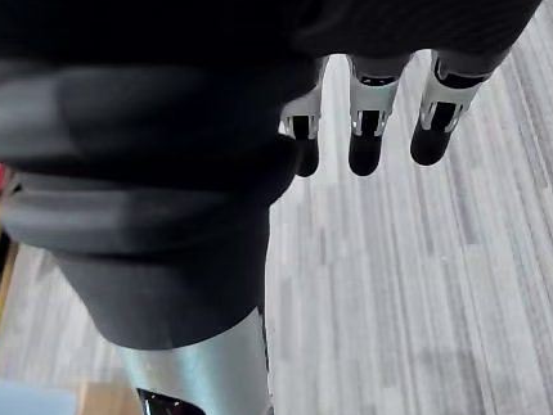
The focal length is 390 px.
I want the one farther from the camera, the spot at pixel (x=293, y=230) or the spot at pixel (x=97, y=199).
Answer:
The spot at pixel (x=293, y=230)
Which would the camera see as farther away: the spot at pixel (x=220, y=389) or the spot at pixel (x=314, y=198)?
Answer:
The spot at pixel (x=314, y=198)
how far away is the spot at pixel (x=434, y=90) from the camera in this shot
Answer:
112 millimeters
